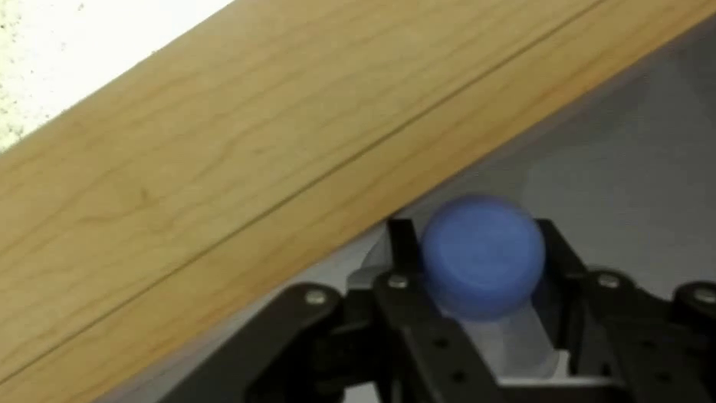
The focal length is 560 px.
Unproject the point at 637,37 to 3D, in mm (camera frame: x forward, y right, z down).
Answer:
(128, 64, -38)

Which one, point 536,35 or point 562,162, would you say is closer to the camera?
point 536,35

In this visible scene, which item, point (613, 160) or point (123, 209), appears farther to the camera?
point (613, 160)

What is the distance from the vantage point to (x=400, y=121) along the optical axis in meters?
0.134

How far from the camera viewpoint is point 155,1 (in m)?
0.443

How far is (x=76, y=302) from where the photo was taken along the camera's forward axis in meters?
0.143

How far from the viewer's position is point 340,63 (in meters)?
0.135

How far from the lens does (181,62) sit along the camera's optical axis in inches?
5.47

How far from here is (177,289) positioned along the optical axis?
140mm

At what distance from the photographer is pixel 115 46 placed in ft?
1.460

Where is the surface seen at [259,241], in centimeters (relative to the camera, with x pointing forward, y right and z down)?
(13.8, -2.4, 1.0)

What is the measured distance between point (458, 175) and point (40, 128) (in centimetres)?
10.6

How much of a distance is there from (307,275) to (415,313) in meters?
0.043

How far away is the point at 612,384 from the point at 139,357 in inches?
4.28

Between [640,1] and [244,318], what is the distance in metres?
0.123

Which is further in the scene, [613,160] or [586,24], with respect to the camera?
[613,160]

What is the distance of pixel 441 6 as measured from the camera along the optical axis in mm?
132

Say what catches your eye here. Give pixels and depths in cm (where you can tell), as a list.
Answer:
- bluish cap (484, 255): 14.2 cm
- bottle (520, 345)
- grey cabinet floor (651, 194): 38.8 cm
